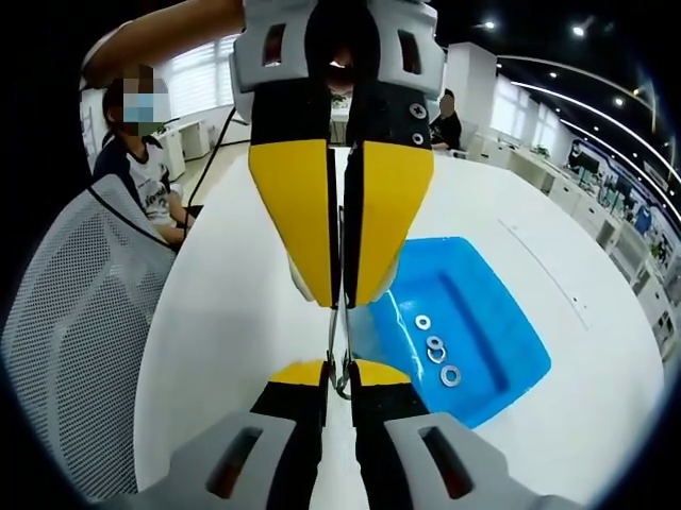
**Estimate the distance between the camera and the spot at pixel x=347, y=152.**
~59.6 cm

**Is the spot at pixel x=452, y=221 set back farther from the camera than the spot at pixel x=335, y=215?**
yes

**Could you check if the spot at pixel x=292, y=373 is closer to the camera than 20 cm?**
yes

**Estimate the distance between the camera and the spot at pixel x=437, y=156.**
~69.7 cm

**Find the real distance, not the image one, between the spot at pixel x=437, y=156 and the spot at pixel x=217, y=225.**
~73.4 cm

